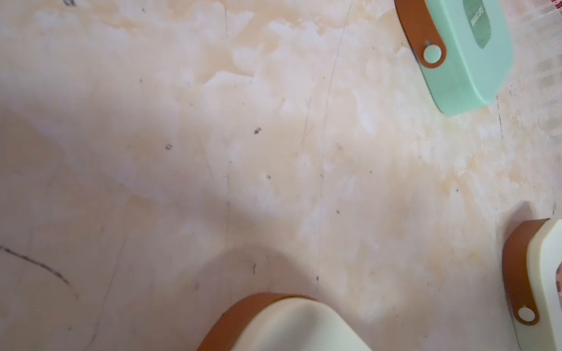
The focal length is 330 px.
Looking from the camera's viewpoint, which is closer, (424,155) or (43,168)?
(43,168)

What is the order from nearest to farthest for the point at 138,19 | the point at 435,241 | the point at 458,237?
the point at 138,19
the point at 435,241
the point at 458,237

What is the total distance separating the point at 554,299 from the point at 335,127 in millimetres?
255

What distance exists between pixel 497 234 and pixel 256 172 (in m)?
0.251

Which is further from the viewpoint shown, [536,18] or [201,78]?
[536,18]

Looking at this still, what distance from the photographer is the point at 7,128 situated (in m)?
0.093

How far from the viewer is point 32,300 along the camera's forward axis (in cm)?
8.8

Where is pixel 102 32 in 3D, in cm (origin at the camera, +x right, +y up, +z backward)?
(-5.9, 4.4, -11.4)

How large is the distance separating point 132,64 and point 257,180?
0.061 metres

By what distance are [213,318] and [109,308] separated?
3.6 cm

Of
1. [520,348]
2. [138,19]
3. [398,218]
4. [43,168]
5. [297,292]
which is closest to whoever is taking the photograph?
[43,168]

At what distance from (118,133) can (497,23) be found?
0.966 feet

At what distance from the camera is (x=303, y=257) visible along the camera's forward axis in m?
0.150

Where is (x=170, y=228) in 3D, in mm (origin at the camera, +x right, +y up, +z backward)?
(-39, -18, -115)

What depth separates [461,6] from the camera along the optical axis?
23.4 centimetres

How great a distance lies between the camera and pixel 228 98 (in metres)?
0.140

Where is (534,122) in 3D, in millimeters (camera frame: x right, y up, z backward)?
(293, 55, -392)

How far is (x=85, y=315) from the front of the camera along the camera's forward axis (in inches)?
3.71

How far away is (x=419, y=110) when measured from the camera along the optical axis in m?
0.235

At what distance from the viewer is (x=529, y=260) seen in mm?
270

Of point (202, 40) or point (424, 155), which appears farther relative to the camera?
point (424, 155)

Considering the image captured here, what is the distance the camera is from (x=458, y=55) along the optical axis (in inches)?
8.86

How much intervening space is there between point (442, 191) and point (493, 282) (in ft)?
0.323
